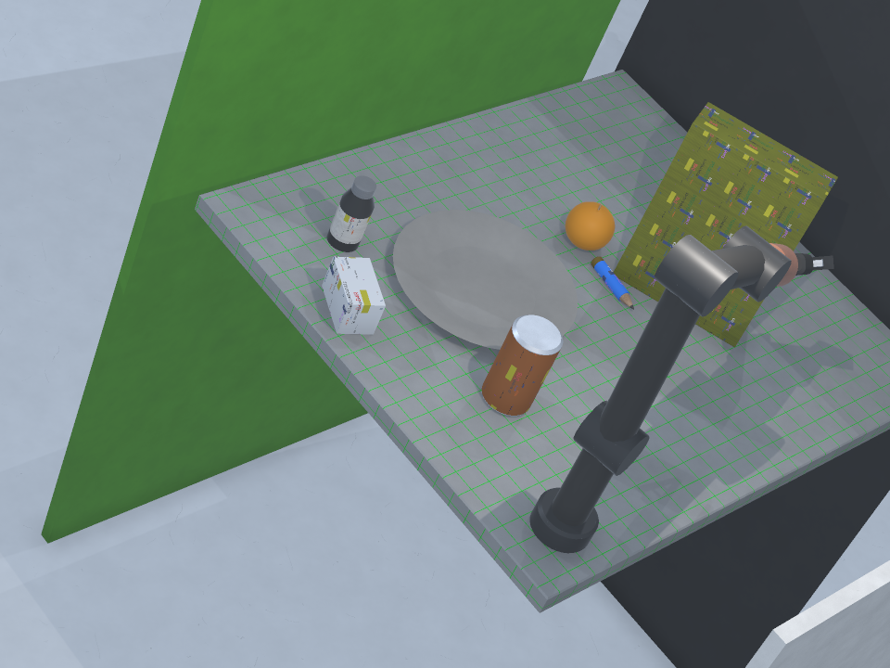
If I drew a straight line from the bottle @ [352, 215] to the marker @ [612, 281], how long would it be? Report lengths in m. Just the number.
0.39
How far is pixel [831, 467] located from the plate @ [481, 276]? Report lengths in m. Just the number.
0.70
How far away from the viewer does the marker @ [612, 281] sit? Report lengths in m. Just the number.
2.77
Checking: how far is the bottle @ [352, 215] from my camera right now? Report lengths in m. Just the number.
2.62
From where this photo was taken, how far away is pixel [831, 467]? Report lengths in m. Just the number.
3.07
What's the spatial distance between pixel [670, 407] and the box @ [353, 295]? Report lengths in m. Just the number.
0.45
